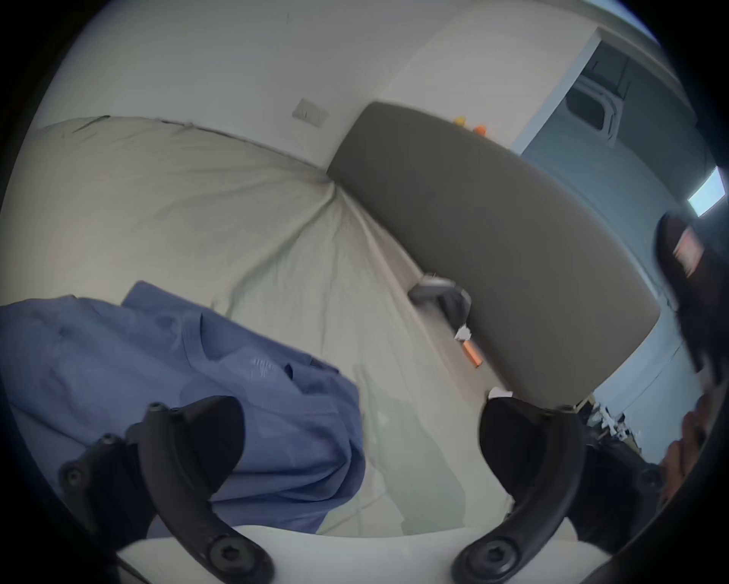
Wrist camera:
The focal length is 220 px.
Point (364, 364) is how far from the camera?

Looks like 28 cm.

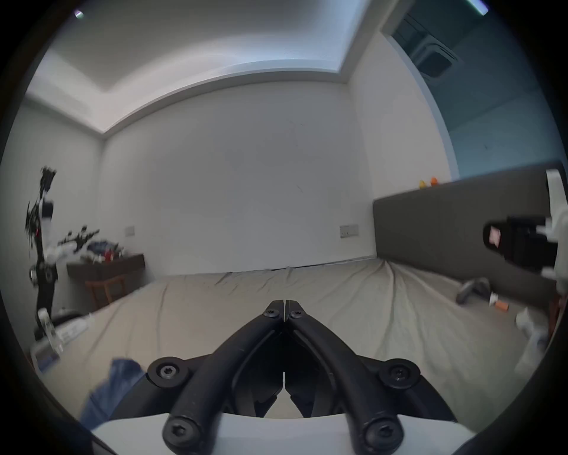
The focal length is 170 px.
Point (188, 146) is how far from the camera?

Looks like 128 cm.

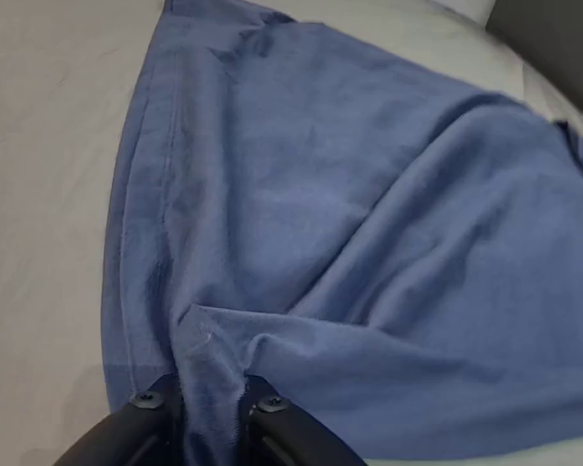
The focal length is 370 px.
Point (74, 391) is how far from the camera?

Looks like 10 cm.

